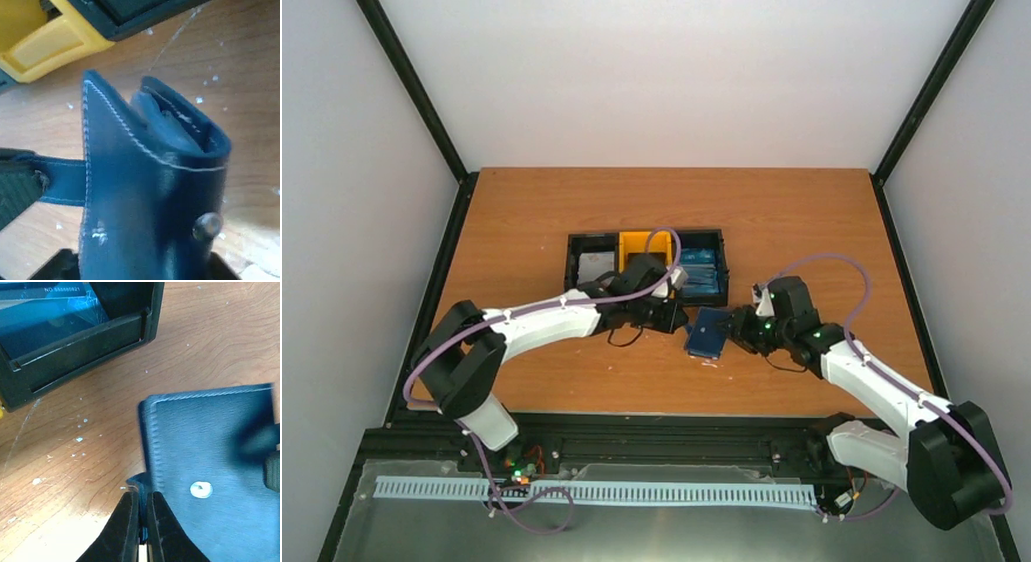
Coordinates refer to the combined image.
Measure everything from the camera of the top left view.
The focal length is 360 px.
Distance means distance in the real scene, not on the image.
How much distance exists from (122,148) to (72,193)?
0.221ft

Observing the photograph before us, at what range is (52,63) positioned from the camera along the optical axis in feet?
0.796

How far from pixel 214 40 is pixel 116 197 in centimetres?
11.7

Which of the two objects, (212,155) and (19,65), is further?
(19,65)

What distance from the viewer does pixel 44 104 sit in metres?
0.330

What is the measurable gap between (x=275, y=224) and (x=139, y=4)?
12.1 centimetres

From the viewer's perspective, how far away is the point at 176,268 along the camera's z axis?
0.248ft

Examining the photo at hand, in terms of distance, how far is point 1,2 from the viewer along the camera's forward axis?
26.8 centimetres

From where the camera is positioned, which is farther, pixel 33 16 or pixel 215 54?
pixel 33 16

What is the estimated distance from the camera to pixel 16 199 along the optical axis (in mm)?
141

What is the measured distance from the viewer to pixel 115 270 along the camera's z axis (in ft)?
0.327

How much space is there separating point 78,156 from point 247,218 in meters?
0.158

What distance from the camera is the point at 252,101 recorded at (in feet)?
0.558

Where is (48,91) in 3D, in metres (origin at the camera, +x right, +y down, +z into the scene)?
(-0.083, -0.044, 0.323)

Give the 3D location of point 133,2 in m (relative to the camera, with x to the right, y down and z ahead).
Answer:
(-0.003, -0.064, 0.167)

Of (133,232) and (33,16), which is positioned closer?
(133,232)

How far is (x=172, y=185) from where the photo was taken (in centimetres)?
7.1
